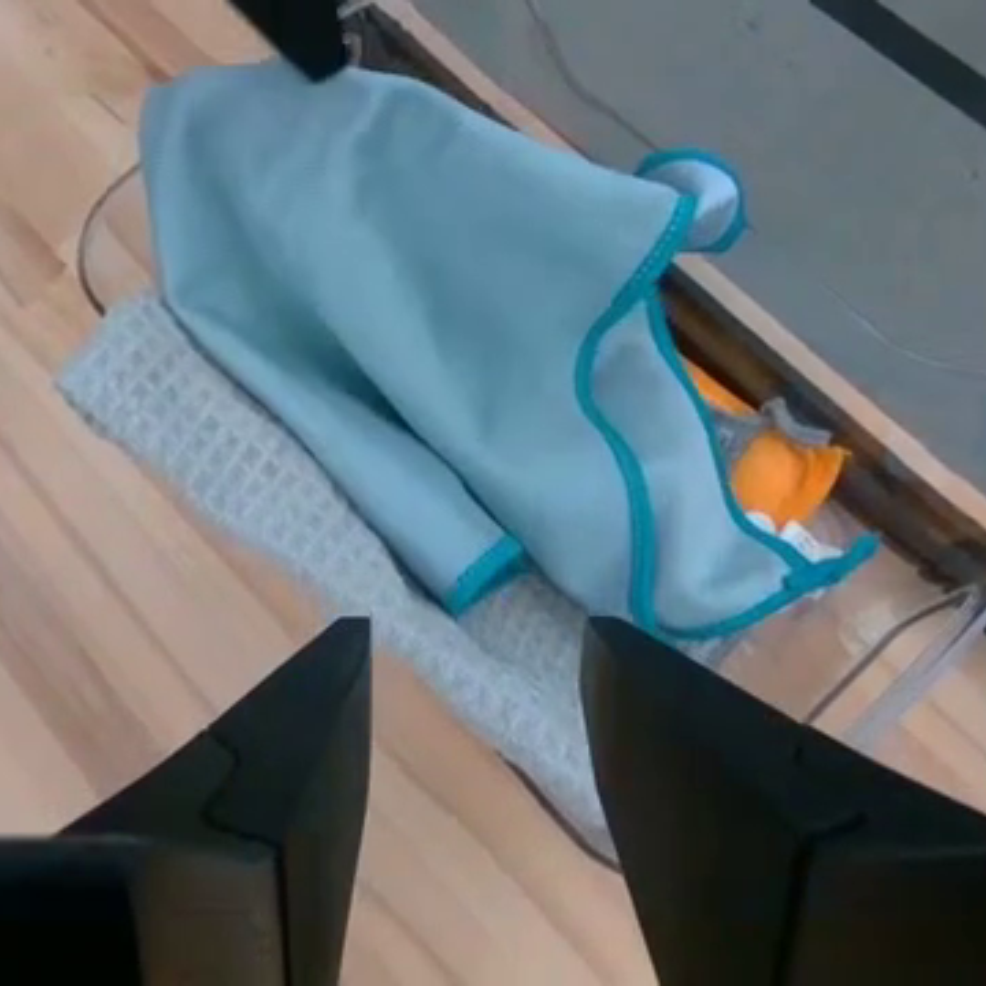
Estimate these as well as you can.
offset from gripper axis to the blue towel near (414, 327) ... left: 0.3 in, up: 0.3 in
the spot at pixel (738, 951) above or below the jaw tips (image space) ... below
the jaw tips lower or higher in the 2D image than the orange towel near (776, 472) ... lower
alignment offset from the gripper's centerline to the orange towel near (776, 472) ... right: 4.7 in, down: 1.8 in
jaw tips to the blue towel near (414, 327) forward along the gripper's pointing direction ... 7.0 in
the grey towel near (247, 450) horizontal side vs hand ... left
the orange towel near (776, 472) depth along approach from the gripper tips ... 7.8 in
